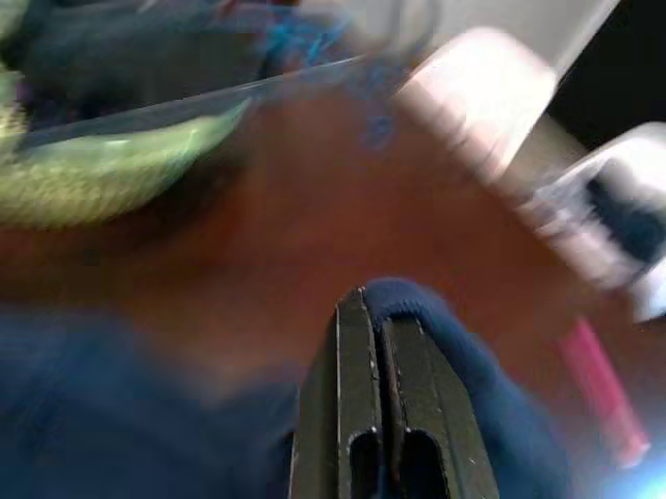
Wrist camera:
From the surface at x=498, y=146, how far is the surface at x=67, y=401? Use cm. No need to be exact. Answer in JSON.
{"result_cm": 76}
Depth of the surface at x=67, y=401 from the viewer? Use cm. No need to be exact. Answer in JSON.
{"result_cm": 21}
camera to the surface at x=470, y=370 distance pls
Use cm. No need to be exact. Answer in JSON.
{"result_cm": 9}
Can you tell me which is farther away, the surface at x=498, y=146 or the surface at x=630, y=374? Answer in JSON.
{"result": "surface at x=498, y=146"}
